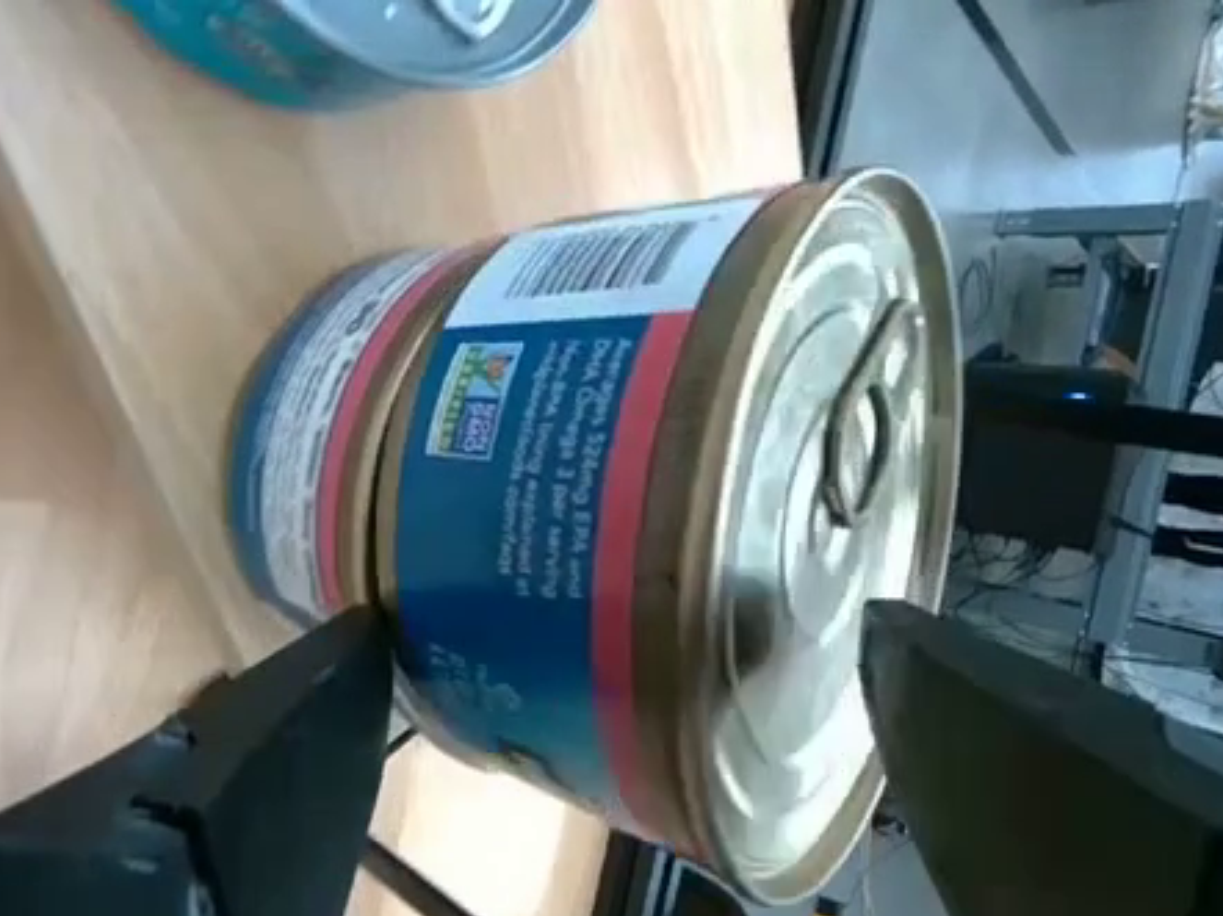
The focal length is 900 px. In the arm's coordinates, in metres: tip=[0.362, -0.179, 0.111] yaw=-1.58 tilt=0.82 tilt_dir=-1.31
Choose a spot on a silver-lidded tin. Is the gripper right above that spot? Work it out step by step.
Silver-lidded tin: pixel (670, 482)
Going straight down, the gripper lands at: (610, 650)
Gap right in the image ≈ -0.010 m, ignoring height (the point only appears right of the landing spot because of the viewpoint)
Gap up in the image ≈ 0.023 m
Image right, in the arm's axes = (cos(yaw), sin(yaw)) = (cos(-1.58), sin(-1.58)) = (-0.009, -1.000)
Image up, in the arm's axes = (-sin(yaw), cos(yaw)) = (1.000, -0.009)
Move = gap right × image right + gap up × image up = -0.010 × (-0.009, -1.000) + 0.023 × (1.000, -0.009) = (0.023, 0.010) m
New position = tip + move = (0.362, -0.179) + (0.023, 0.010) = (0.385, -0.169) m
Length of the move = √(0.023² + 0.010²) = 0.025 m
Lined up (within 0.02 m)? 0.025 ≥ 0.02, so no
